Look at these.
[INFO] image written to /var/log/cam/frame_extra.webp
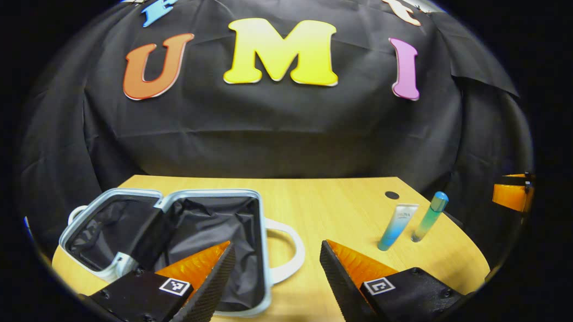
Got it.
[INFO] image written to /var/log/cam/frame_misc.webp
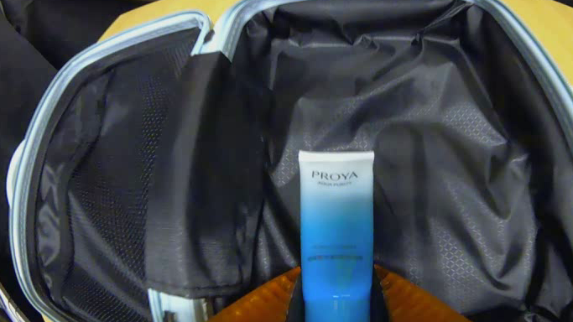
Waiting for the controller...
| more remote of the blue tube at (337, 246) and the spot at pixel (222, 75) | The spot at pixel (222, 75). |
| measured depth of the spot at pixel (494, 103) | 16.1 centimeters. |
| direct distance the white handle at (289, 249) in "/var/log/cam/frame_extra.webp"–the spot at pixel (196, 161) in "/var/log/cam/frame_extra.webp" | 44.8 centimeters. |
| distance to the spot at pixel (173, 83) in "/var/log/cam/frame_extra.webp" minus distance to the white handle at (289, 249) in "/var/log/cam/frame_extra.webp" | 15.6 centimeters. |
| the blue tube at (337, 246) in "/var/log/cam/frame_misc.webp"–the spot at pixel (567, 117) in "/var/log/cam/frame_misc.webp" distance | 16.3 centimeters. |
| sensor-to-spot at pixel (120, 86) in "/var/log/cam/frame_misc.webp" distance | 20.4 centimeters. |
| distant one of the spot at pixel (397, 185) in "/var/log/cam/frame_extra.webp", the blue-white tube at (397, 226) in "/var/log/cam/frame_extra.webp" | The spot at pixel (397, 185) in "/var/log/cam/frame_extra.webp". |
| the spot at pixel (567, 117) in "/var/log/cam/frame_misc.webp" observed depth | 9.0 centimeters. |
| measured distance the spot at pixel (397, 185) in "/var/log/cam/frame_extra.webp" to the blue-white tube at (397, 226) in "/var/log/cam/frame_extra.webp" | 37.6 centimeters. |
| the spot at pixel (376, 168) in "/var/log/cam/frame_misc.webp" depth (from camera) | 17.1 centimeters. |
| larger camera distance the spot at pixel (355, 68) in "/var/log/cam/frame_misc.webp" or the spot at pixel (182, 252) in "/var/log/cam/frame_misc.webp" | The spot at pixel (355, 68) in "/var/log/cam/frame_misc.webp". |
